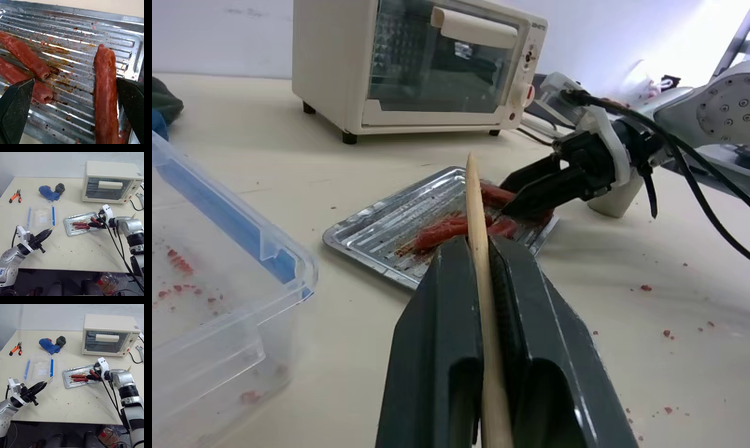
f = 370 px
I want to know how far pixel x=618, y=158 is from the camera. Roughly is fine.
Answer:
322 mm.
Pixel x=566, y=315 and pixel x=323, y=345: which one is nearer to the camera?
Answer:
Pixel x=566, y=315.
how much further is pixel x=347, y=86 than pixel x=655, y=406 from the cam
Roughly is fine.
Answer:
225 mm.
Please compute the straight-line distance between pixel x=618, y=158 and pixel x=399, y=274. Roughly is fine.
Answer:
218 mm.
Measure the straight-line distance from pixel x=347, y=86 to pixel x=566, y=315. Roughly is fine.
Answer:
443 mm.
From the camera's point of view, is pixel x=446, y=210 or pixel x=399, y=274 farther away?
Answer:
Pixel x=446, y=210.
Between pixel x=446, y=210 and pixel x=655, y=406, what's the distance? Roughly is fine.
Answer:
226 mm.
